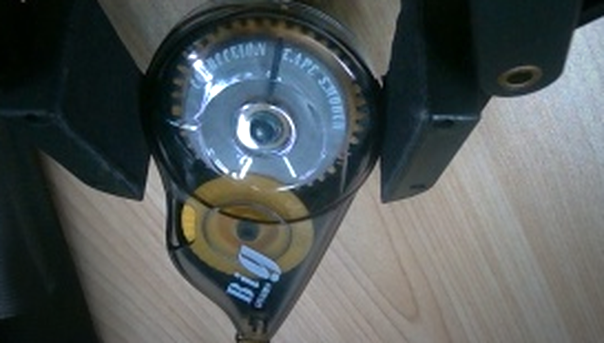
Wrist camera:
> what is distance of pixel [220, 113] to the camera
8.7 cm
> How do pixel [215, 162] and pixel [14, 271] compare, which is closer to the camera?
Pixel [215, 162]
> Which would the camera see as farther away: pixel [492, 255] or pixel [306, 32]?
Pixel [492, 255]
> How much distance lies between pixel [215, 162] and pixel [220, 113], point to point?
0.9 cm
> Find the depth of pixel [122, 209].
16.3 cm
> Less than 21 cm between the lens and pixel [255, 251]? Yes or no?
Yes
